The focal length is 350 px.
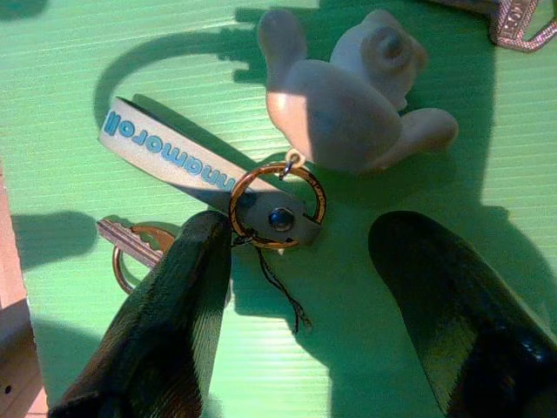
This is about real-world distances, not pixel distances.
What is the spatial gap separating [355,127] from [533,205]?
6.3 cm

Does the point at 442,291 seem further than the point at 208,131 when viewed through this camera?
No

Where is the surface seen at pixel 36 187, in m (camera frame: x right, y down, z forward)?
(-0.081, -0.006, 0.116)

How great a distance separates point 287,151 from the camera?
102mm

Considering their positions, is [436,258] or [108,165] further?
[108,165]

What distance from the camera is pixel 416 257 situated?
79mm

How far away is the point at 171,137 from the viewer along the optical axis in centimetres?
9.6

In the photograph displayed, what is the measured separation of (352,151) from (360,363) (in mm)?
73

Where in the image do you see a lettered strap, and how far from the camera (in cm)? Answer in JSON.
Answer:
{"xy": [171, 152], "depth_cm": 9.7}

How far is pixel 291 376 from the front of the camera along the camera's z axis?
0.391ft

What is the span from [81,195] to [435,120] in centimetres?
10.9

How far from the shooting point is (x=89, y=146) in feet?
0.366

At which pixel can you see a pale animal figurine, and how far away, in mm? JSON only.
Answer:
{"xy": [348, 97], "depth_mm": 81}

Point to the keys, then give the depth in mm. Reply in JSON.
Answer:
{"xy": [130, 248], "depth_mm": 110}

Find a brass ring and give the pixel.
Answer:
(277, 206)

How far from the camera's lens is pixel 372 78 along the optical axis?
91 mm

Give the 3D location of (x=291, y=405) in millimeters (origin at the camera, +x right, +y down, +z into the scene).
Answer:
(4, 69, 121)

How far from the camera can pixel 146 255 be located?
0.361 ft

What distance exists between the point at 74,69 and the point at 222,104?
48 mm

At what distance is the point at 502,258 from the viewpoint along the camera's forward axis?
0.358ft

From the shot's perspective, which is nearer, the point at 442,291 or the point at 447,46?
the point at 442,291
